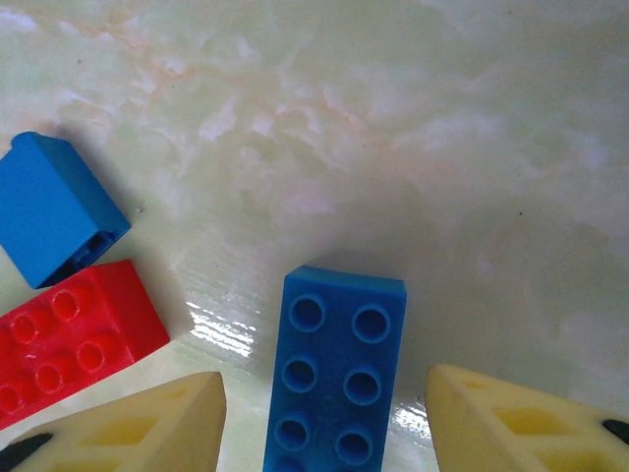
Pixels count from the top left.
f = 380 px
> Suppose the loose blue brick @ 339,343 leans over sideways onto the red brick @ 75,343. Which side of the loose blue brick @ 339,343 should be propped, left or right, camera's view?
Left
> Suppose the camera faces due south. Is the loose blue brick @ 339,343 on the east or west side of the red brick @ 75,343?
West
